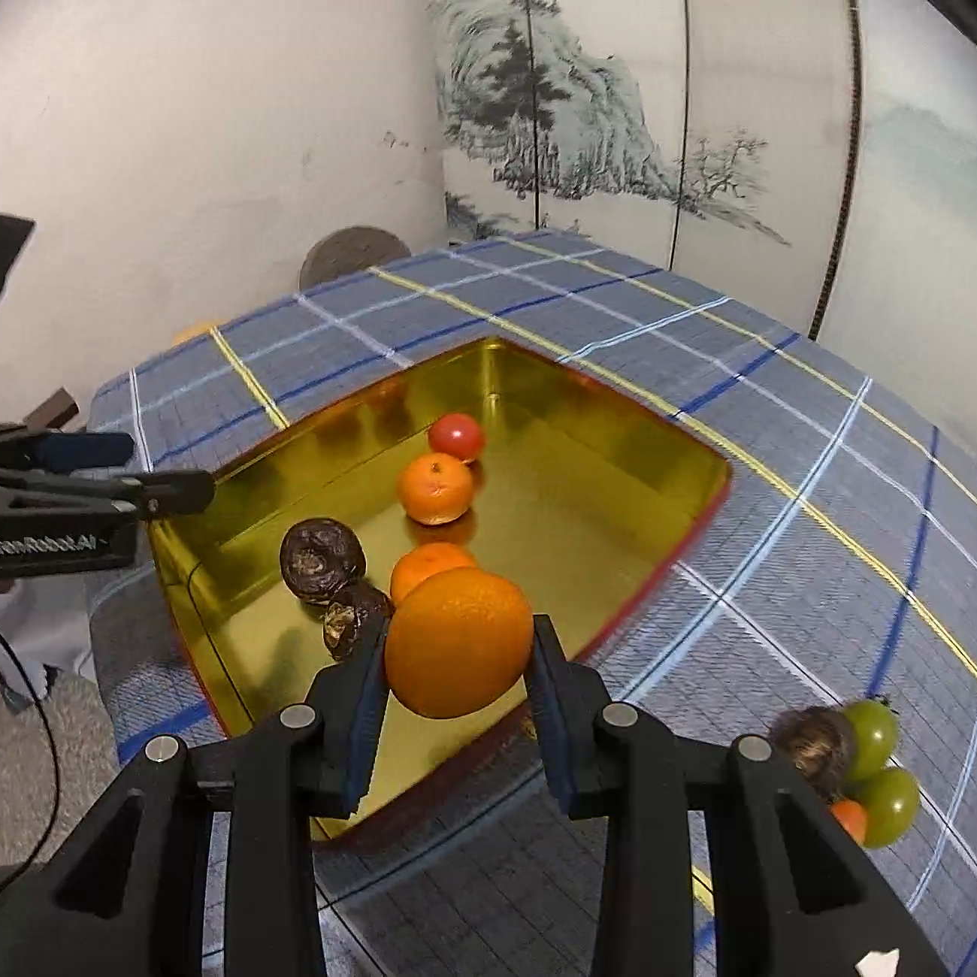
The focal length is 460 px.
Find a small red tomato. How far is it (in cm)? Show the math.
Position in the image: (456, 438)
Edge pixels: (432, 425), (483, 446)
Size in the image = sqrt((483 - 432)^2 + (446 - 425)^2) = 55 px
Actual size ≈ 3.1 cm
Depth = focal length * actual size / size in the image = 460 * 3.1 / 55 = 25.9 cm
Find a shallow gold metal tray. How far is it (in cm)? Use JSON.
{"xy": [648, 444], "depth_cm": 23.4}
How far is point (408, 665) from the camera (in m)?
0.10
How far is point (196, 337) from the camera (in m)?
0.46
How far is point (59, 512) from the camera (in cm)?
9.3
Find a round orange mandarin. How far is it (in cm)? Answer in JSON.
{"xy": [458, 641], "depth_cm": 9.5}
